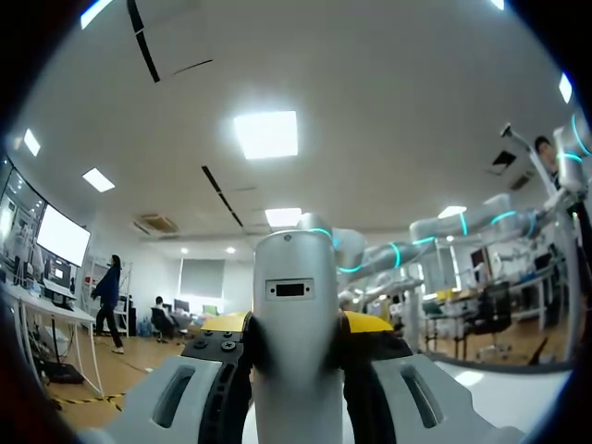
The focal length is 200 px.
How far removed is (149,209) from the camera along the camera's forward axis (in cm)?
286.9

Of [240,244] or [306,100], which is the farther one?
[240,244]

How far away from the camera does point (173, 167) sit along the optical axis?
2.084m

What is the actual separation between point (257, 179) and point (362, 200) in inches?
66.71

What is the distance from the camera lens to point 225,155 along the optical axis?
2061 mm

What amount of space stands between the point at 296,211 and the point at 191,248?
296.5 centimetres

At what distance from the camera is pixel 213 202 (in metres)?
2.920

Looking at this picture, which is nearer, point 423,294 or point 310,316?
point 310,316

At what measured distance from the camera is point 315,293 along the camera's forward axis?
0.293 feet

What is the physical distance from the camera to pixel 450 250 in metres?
4.077

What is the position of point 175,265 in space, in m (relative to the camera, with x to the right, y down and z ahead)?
(-3.710, 1.073, 4.891)

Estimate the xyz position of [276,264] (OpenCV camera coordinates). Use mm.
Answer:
(-12, 17, 94)

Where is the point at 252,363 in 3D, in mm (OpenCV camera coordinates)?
(-25, 70, 83)

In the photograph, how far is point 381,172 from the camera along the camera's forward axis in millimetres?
2463

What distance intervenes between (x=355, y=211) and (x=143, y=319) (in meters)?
5.499

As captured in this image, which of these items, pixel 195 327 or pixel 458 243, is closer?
pixel 195 327

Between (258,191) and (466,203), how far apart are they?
4.301 m

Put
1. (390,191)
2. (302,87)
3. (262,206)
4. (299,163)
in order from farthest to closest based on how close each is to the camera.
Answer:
(262,206), (390,191), (299,163), (302,87)

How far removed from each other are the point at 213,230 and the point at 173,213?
1.026m

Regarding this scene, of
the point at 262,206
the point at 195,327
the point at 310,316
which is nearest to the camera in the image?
the point at 310,316

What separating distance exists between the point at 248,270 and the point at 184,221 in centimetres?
210.2

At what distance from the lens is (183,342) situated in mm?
3535

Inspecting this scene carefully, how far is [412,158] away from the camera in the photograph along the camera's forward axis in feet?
7.095
